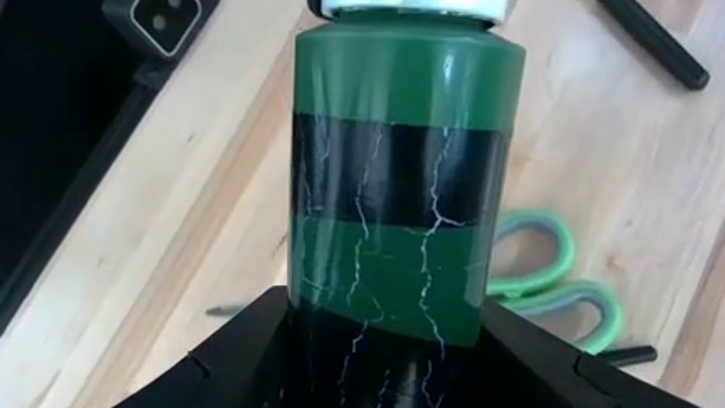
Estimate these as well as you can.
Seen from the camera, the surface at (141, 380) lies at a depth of 278 mm.
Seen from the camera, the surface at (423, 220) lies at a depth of 76 mm.
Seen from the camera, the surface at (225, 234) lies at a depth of 300 mm.
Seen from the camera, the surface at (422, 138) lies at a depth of 74 mm.
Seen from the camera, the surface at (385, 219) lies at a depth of 76 mm.
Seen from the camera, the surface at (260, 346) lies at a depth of 77 mm.
